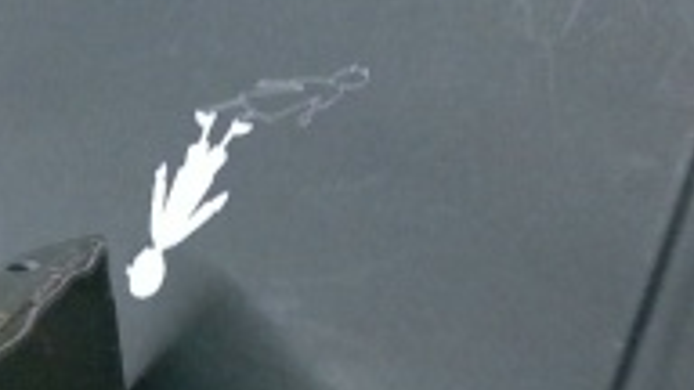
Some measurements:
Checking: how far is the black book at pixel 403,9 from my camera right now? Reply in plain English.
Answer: Seen from the camera, the black book at pixel 403,9 lies at a depth of 114 millimeters.
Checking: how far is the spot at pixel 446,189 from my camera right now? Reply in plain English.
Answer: Seen from the camera, the spot at pixel 446,189 lies at a depth of 95 millimeters.
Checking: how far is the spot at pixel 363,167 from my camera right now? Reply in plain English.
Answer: Seen from the camera, the spot at pixel 363,167 lies at a depth of 103 millimeters.
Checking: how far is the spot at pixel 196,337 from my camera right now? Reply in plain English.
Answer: Seen from the camera, the spot at pixel 196,337 lies at a depth of 107 millimeters.
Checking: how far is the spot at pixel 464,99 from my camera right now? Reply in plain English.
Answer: Seen from the camera, the spot at pixel 464,99 lies at a depth of 99 millimeters.
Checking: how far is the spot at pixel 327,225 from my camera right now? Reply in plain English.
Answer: Seen from the camera, the spot at pixel 327,225 lies at a depth of 102 millimeters.
